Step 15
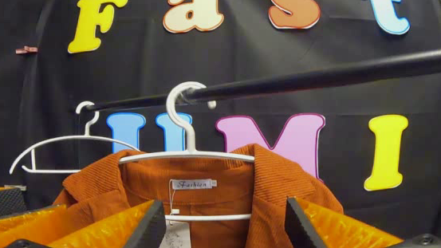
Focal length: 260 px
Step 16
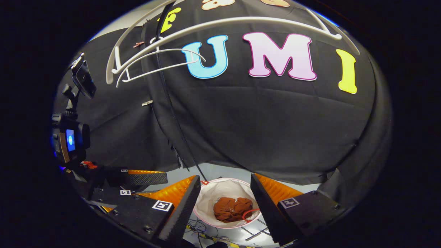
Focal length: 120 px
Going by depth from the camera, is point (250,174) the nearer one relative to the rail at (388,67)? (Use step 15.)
Nope.
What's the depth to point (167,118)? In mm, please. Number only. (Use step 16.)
938
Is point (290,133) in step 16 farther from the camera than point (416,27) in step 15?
Nope.
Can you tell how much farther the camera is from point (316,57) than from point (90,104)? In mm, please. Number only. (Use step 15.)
257
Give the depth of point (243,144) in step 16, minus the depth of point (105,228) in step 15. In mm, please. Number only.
669
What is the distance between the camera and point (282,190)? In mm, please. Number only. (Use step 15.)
290
